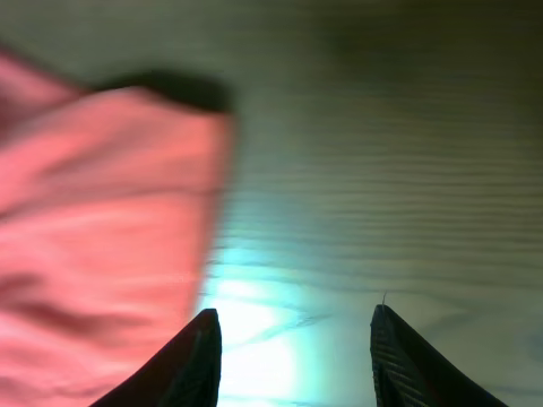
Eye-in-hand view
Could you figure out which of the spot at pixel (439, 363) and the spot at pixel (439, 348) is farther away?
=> the spot at pixel (439, 348)
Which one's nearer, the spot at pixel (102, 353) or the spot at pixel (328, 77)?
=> the spot at pixel (328, 77)
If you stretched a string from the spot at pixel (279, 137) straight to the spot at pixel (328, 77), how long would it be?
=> 4.0 centimeters
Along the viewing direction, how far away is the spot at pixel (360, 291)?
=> 20.9 centimeters
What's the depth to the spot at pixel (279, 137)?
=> 19.4 centimeters
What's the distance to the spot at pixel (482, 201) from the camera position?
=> 19.8 centimeters
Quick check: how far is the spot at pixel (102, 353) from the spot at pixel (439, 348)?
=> 19.9 centimeters
